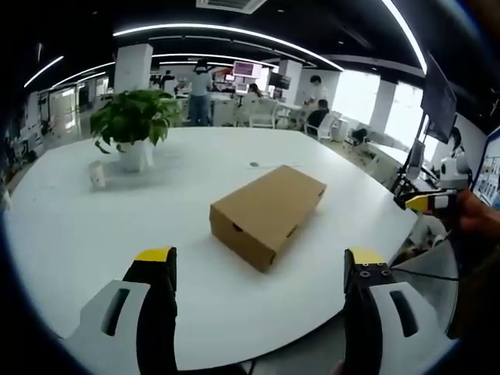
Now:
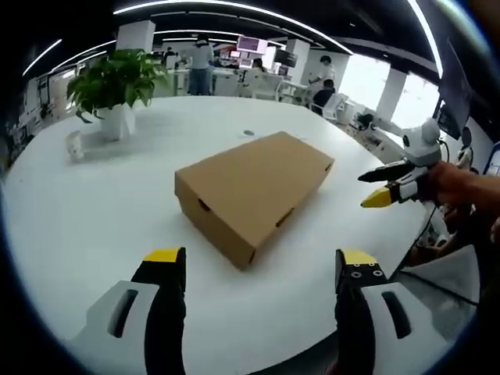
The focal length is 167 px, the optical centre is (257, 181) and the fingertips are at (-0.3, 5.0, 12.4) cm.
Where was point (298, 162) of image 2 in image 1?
[298, 191]
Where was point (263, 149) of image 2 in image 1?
[272, 183]
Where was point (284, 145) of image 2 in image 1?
[287, 178]
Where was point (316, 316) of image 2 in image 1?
[322, 301]
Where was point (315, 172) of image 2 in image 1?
[311, 197]
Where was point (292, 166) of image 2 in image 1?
[294, 195]
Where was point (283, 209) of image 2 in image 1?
[290, 225]
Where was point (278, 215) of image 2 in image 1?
[287, 229]
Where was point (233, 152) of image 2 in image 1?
[251, 188]
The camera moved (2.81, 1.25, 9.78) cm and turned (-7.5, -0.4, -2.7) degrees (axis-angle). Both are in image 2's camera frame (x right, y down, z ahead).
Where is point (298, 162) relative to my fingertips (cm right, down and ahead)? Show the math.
Match in image 1: (298, 191)
Lens distortion: small
Corrected for the turn = (298, 191) rotated by (7.5, 0.4, 2.7) degrees = (299, 171)
Shift in y = 171 − 162 = 9 px, too small to triangulate
Depth ≈ 30.6 cm
Right of the camera ≈ 7.7 cm
Down from the camera ≈ -3.6 cm
From the fingertips = (right, down, depth) − fingertips = (7.7, -3.6, 30.6) − (-0.3, 5.0, 12.4) = (8.0, -8.6, 18.2) cm
Between the fingers? no
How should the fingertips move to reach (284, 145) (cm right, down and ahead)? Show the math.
Match in image 1: (287, 178)
Lens distortion: too large to triangulate
Depth ≈ 34.8 cm
Right of the camera ≈ 5.9 cm
Down from the camera ≈ -7.7 cm
From the fingertips = (right, down, depth) − fingertips = (5.9, -7.7, 34.8) − (-0.3, 5.0, 12.4) = (6.2, -12.7, 22.4) cm
Between the fingers? no
